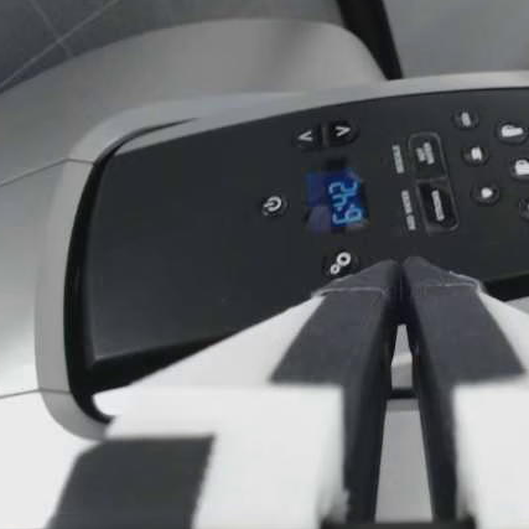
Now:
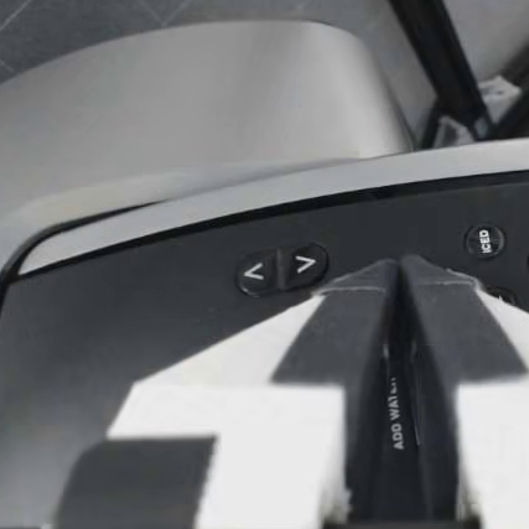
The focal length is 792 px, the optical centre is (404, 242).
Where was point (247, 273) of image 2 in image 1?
[300, 137]
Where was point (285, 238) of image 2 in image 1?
[326, 121]
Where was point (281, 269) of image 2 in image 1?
[325, 136]
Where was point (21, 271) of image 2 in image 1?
[118, 153]
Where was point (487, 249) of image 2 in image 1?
[467, 123]
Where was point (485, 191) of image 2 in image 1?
[464, 95]
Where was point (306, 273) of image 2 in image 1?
[343, 136]
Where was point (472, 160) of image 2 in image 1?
[450, 82]
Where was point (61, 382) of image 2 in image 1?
[153, 212]
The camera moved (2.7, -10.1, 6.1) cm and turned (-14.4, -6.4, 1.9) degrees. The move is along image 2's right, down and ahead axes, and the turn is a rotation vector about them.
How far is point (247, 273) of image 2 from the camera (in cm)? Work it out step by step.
In image 1: (300, 137)
Lens distortion: small
Without the rotation = (300, 137) rotated by (14.4, 6.4, -1.9) degrees = (378, -73)
Disparity in y = -73 - 273 = -346 px
Pixels from centre = -73 - 242 = -315 px
Depth = (focal length * move down - pixels from centre * move ahead) / disparity = (792 * (-10.1) - (-315) * 6.1) / (-346) = (-7999.2 - (-1921.5)) / (-346) = -6077.7 / (-346) = 17.6 cm
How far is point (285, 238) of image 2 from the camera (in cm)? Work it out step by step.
In image 1: (326, 121)
Lens distortion: small
Without the rotation = (326, 121) rotated by (14.4, 6.4, -1.9) degrees = (405, -93)
Disparity in y = -93 - 238 = -331 px
Pixels from centre = -93 - 242 = -335 px
Depth = (focal length * move down - pixels from centre * move ahead) / disparity = (792 * (-10.1) - (-335) * 6.1) / (-331) = (-7999.2 - (-2043.5)) / (-331) = -5955.7 / (-331) = 18.0 cm
